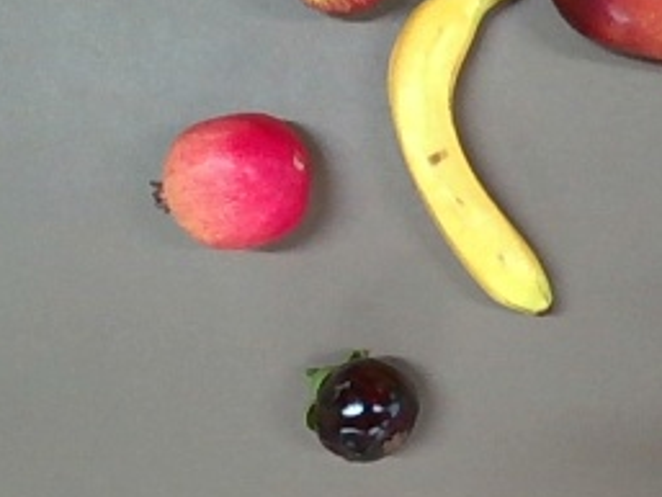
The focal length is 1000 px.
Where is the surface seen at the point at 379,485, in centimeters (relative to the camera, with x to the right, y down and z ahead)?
(3.1, 14.7, 61.3)

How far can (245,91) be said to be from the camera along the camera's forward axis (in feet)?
1.998

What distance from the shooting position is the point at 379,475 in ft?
2.010

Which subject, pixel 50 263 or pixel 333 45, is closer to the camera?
pixel 333 45

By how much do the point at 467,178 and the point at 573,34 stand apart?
0.104 metres

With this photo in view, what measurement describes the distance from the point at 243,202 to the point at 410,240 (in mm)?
108

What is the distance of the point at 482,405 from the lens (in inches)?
23.41

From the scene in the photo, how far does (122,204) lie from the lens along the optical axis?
63.1 centimetres

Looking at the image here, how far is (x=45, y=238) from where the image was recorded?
644mm

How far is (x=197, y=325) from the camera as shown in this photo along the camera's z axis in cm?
62.9

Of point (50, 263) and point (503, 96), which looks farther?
point (50, 263)

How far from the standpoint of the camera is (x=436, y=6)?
546 mm

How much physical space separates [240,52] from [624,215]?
0.241 meters

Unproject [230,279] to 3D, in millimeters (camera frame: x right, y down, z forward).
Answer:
(-58, 20, 621)

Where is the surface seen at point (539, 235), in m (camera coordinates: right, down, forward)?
(0.122, -0.008, 0.578)

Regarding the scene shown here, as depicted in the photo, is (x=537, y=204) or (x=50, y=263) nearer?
(x=537, y=204)

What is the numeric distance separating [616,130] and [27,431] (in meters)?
0.410

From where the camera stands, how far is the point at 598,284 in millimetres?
573

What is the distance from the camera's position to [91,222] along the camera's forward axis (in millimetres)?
637

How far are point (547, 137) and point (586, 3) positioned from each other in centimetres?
8.5

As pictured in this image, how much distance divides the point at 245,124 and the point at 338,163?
0.229ft
